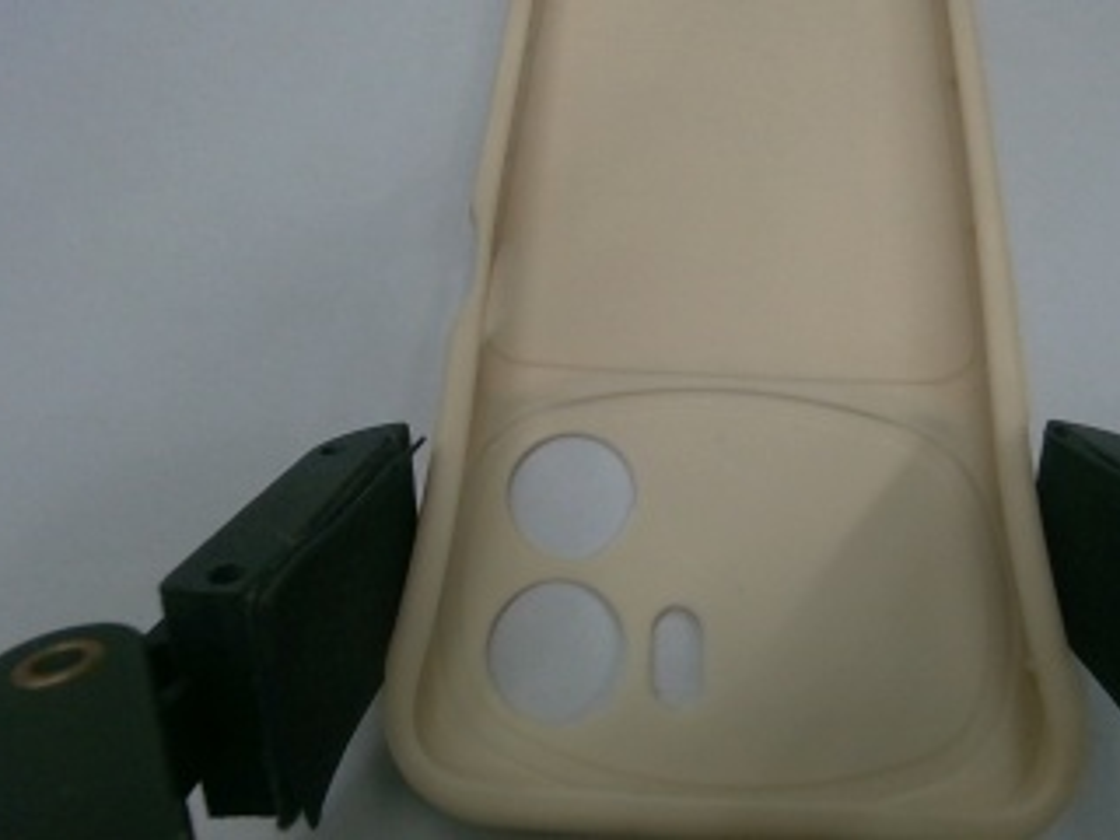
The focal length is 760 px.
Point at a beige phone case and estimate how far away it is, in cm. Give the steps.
Pixel: (740, 351)
Opposite edges: (442, 420), (1027, 420)
Size in the image = 1027 − 442 = 585 px
True size ≈ 7.4 cm
Distance from the camera = focal length × true size ÷ size in the image = 760 × 7.4 ÷ 585 = 9.6 cm
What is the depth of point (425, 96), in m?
0.140
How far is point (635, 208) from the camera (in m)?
0.117
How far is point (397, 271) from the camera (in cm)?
12.4
